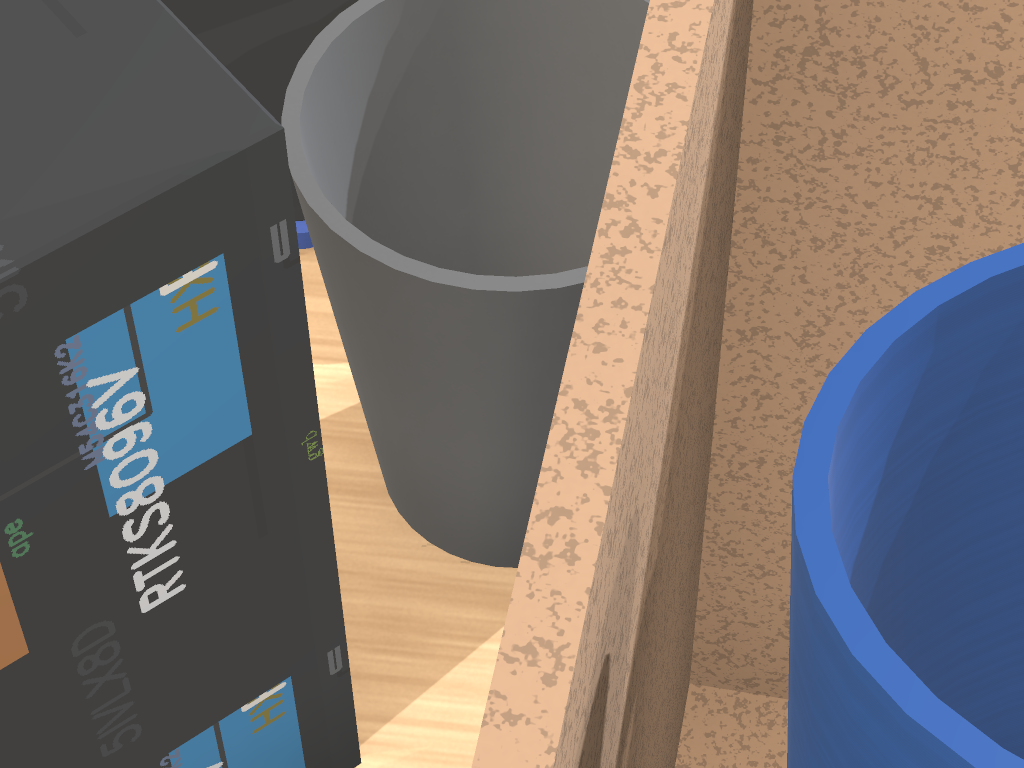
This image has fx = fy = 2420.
| nearer to lens (the point at 114,514 / the cup seen at 470,190) | The point at 114,514 |
| estimated depth of the point at 771,721 | 43.0 centimetres |
| farther item, the point at 542,157 vs the point at 902,278 | The point at 542,157 |
| depth to the point at 142,406 | 31.9 centimetres |
